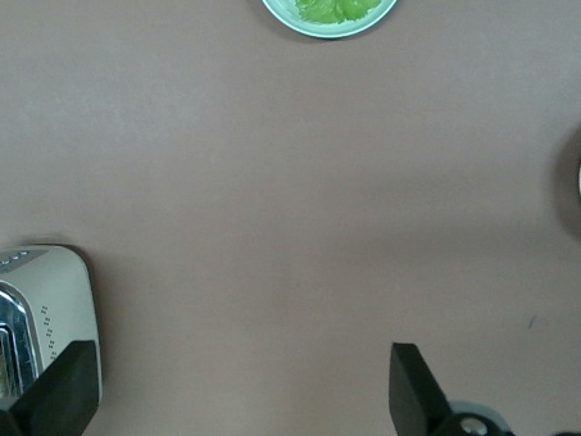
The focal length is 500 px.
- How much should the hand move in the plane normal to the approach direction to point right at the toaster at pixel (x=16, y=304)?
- 263 mm left, 95 mm down
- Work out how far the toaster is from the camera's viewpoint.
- 522 mm
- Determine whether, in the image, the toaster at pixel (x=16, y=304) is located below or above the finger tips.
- above
